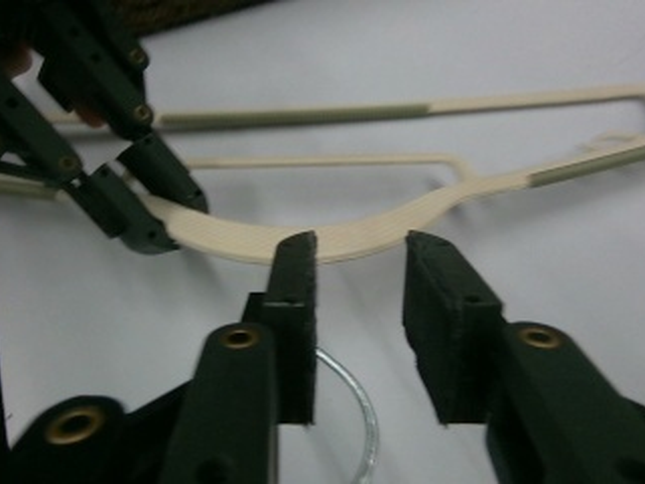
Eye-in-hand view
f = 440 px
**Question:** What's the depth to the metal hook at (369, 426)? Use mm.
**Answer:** The camera is 153 millimetres from the metal hook at (369, 426).

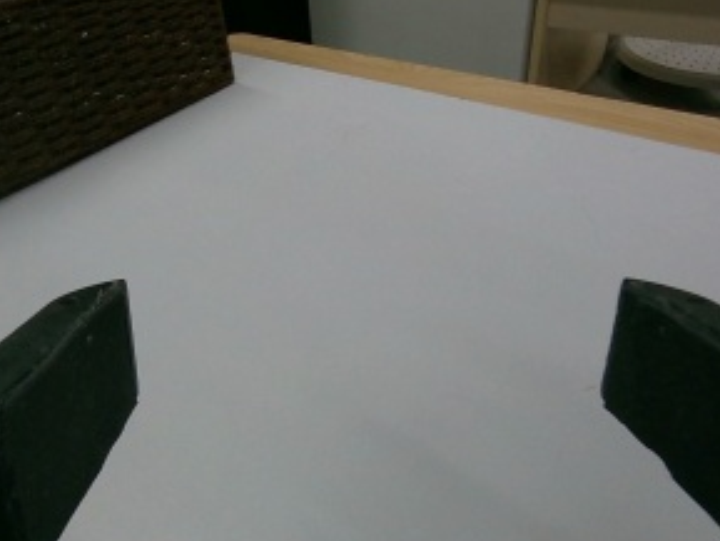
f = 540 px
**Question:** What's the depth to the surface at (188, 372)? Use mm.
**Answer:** The camera is 252 millimetres from the surface at (188, 372).

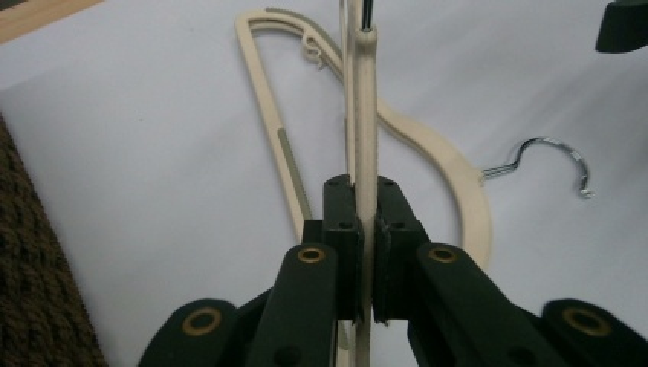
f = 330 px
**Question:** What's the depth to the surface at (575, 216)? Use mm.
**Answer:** The camera is 216 millimetres from the surface at (575, 216).

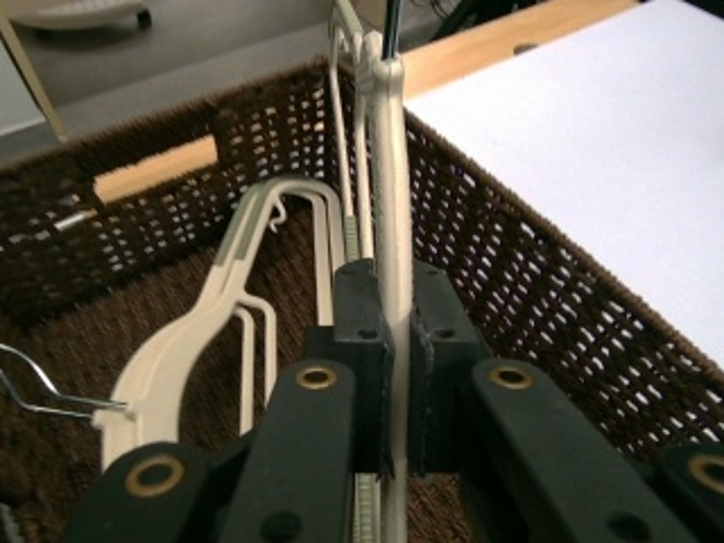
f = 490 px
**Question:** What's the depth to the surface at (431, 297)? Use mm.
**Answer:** The camera is 94 millimetres from the surface at (431, 297).

